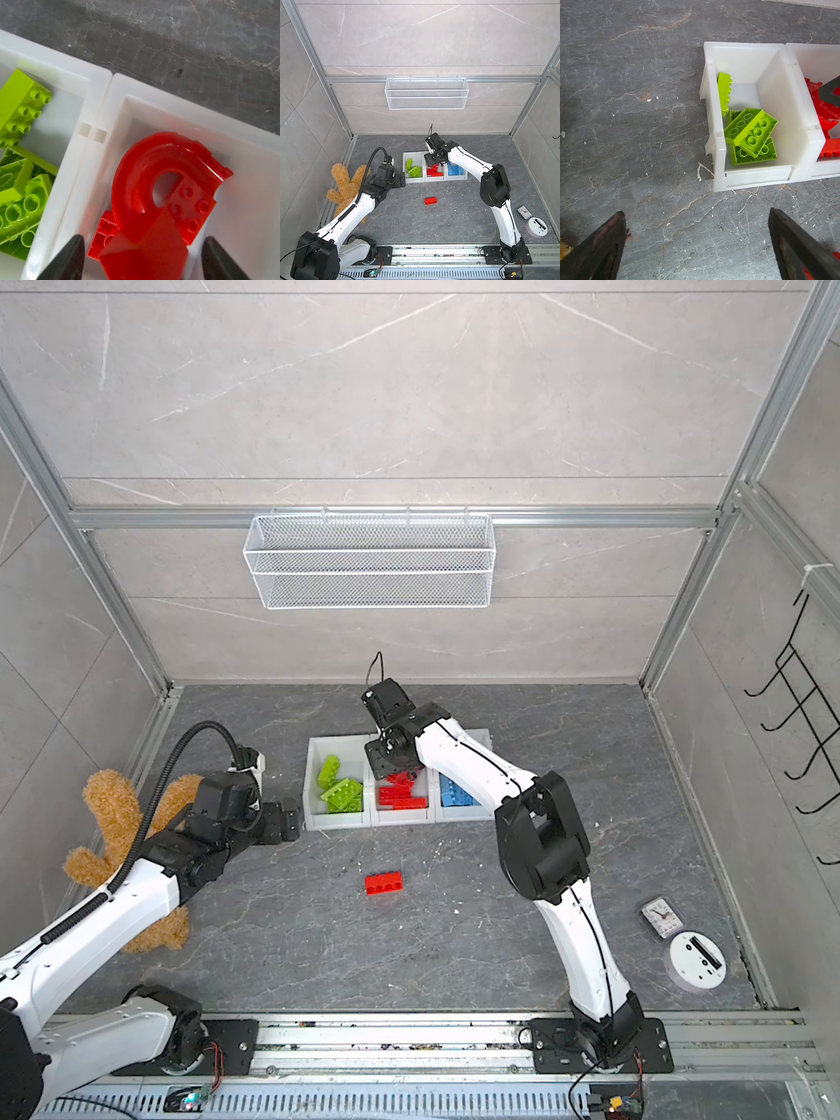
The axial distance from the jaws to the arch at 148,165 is 3.8 cm.
